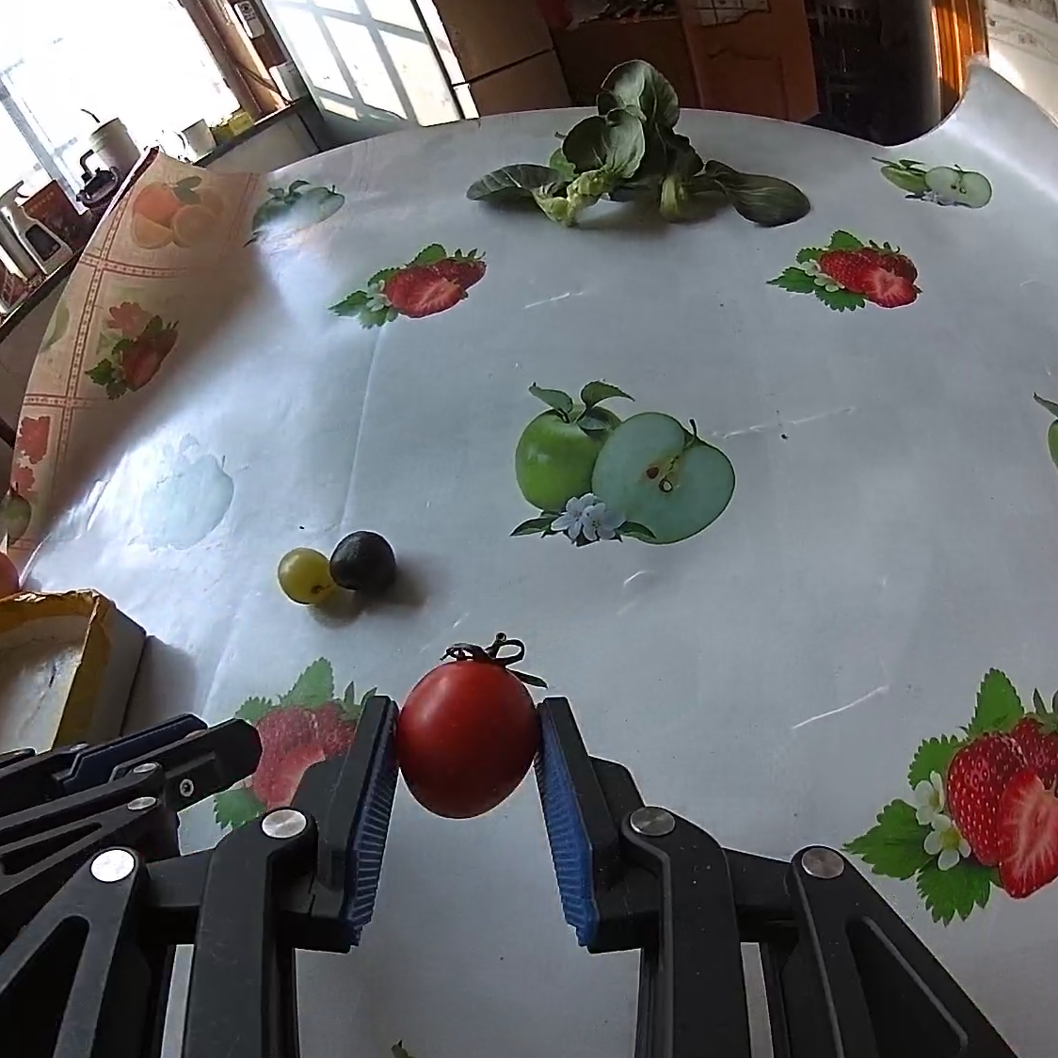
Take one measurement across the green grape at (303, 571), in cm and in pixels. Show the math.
Physical span ≈ 2.5 cm
Opposite edges: (297, 548), (312, 603)
Span in pixels = √((312 − 297)² + (603 − 548)²) = 57 px
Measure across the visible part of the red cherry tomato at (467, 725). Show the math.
Physical span ≈ 2.8 cm
Opposite edges: (398, 723), (539, 728)
Span in pixels = √((539 − 398)² + (728 − 723)²) = 141 px
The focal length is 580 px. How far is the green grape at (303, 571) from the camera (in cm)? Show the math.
Distance = focal length × physical span / span in pixels = 580 × 2.5 / 57 = 25.4 cm
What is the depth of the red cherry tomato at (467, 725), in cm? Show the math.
Distance = focal length × physical span / span in pixels = 580 × 2.8 / 141 = 11.5 cm
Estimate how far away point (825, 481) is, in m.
0.194
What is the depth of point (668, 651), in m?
0.186
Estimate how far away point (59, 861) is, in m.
0.078
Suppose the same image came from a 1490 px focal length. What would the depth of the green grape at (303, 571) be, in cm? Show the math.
Distance = focal length × physical span / span in pixels = 1490 × 2.5 / 57 = 65.4 cm
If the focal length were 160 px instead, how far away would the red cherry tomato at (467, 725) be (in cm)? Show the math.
Distance = focal length × physical span / span in pixels = 160 × 2.8 / 141 = 3.2 cm
